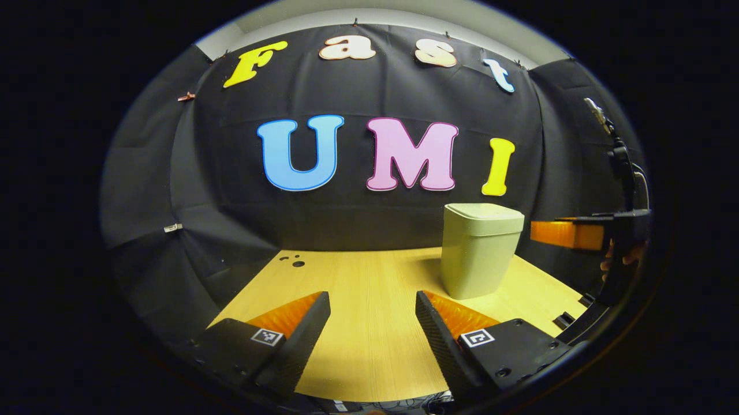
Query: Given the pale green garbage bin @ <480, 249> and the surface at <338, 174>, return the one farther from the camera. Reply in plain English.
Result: The surface at <338, 174> is the farther one.
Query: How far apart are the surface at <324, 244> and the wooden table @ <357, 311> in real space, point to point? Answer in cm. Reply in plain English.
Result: Somewhere around 41.7 cm.
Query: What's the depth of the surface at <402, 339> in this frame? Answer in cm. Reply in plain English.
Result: Somewhere near 32.2 cm.
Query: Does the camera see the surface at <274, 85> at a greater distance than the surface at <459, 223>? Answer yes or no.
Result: Yes.
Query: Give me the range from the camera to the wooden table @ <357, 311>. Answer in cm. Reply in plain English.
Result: 43.7 cm or so.
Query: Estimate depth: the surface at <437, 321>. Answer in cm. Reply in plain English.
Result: It's about 9.4 cm away.
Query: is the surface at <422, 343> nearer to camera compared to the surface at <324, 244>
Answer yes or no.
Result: Yes.
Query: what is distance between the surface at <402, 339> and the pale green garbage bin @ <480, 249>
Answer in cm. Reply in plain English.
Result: I get 30.4 cm.
